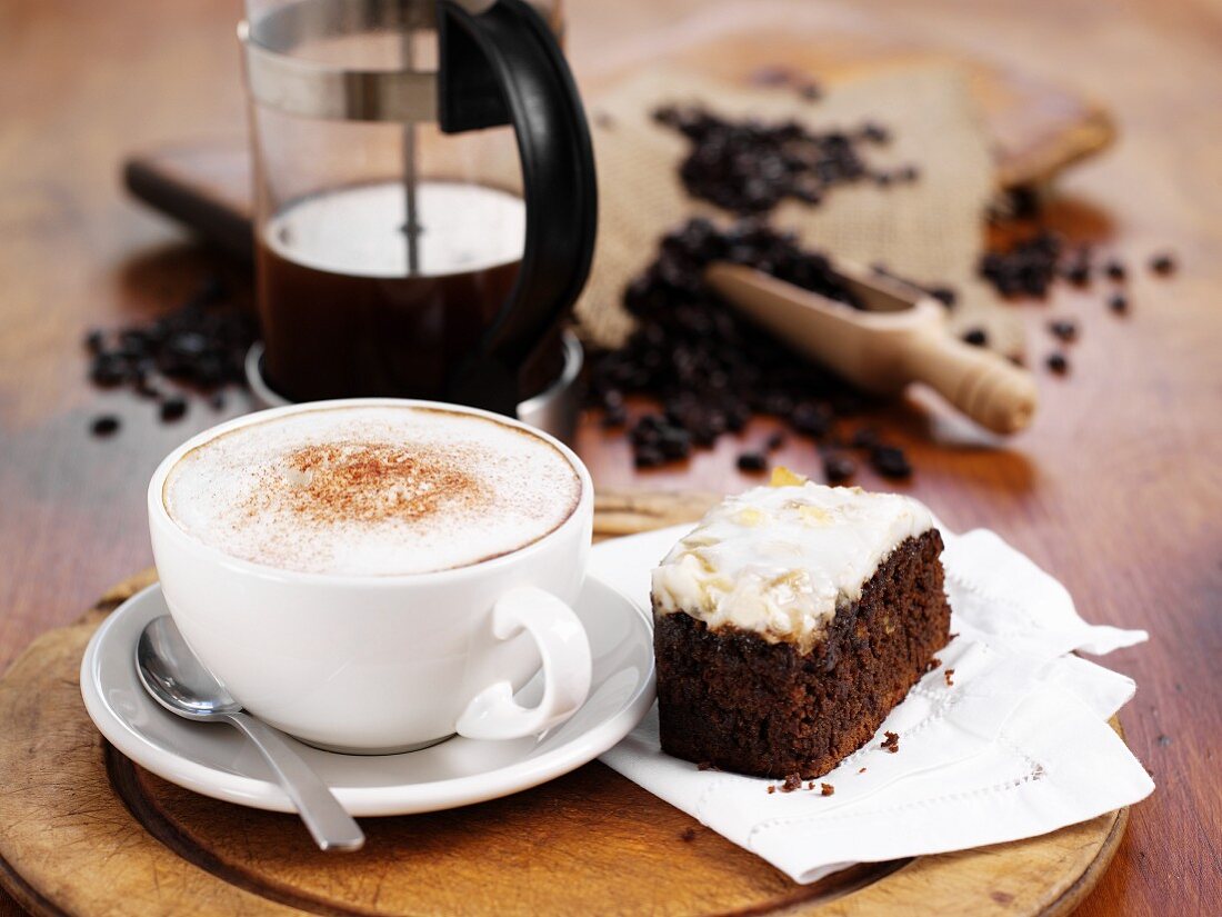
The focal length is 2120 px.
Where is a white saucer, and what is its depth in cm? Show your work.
Location: (379, 773)
Edge pixels: (100, 729), (643, 714)
Span in the image = √((643 − 100)² + (729 − 714)²) = 543 px
True span ≈ 14.5 cm
Depth = focal length × true span / span in the image = 2120 × 14.5 / 543 = 56.6 cm
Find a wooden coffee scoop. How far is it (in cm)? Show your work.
Location: (883, 341)
Edge pixels: (705, 270), (1035, 402)
Span in the image = √((1035 − 705)² + (402 − 270)²) = 355 px
True span ≈ 14.5 cm
Depth = focal length × true span / span in the image = 2120 × 14.5 / 355 = 86.6 cm
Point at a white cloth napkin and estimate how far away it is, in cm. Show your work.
Location: (948, 731)
Edge pixels: (610, 766), (1133, 693)
Span in the image = √((1133 − 610)² + (766 − 693)²) = 528 px
True span ≈ 14.5 cm
Depth = focal length × true span / span in the image = 2120 × 14.5 / 528 = 58.2 cm
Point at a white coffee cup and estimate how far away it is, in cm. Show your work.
Location: (387, 626)
Edge pixels: (167, 600), (588, 648)
Span in the image = √((588 − 167)² + (648 − 600)²) = 424 px
True span ≈ 10.9 cm
Depth = focal length × true span / span in the image = 2120 × 10.9 / 424 = 54.5 cm
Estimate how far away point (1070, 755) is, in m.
0.578
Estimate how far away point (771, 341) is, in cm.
92.5
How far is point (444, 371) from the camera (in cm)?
73.2
